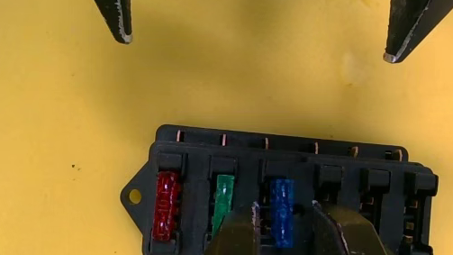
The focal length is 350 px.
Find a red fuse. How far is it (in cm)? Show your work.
Location: (167, 180)
Edges: (163, 241), (170, 171)
Size in the image = sqrt((170 - 163)^2 + (241 - 171)^2) = 70 px
Physical size ≈ 2.2 cm
Depth = focal length * physical size / size in the image = 350 * 2.2 / 70 = 11.0 cm
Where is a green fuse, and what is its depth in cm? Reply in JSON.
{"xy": [225, 182], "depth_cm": 11.4}
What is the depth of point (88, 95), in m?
0.13
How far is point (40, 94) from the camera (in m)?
0.12
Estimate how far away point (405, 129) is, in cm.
14.2
